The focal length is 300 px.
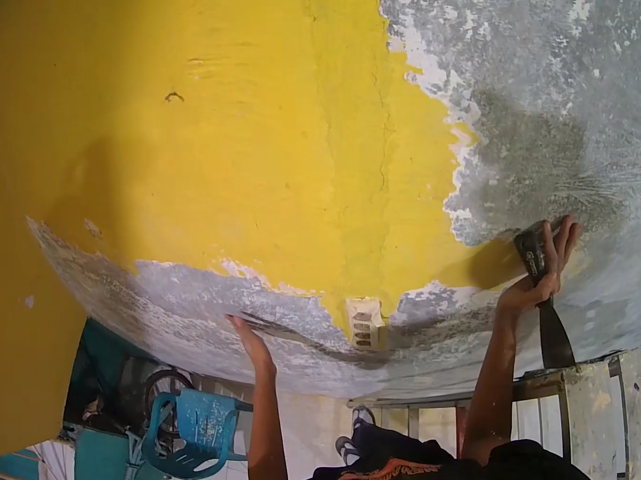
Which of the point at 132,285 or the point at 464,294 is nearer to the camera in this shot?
the point at 464,294

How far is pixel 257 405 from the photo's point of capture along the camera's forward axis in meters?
0.48

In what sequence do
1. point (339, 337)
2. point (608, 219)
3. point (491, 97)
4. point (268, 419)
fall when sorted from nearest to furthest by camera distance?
1. point (491, 97)
2. point (608, 219)
3. point (268, 419)
4. point (339, 337)

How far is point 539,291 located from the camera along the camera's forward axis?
0.27 m

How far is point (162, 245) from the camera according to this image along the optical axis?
445 millimetres

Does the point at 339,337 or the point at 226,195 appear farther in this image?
the point at 339,337

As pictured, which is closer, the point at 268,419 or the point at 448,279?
the point at 448,279

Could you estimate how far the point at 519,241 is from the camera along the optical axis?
0.29 meters

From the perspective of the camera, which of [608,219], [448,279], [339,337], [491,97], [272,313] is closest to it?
[491,97]

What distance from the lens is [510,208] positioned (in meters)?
0.27

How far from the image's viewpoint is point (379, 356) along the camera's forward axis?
0.76 metres

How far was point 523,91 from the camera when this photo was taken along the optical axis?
171 mm

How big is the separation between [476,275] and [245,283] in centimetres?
37.9

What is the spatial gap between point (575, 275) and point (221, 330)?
0.85m

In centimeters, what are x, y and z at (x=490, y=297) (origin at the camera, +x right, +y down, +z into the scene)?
(28.7, 9.8, 43.5)

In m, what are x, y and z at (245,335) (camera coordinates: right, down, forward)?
(-0.157, 0.193, 0.568)

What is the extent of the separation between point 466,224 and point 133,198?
1.439ft

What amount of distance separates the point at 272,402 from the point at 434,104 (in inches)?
21.67

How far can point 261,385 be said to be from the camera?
0.51 metres

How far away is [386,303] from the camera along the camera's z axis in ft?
1.59

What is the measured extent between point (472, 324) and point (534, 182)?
38.3cm

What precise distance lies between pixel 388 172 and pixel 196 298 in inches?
20.25

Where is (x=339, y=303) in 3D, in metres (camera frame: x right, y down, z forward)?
(0.033, 0.112, 0.506)
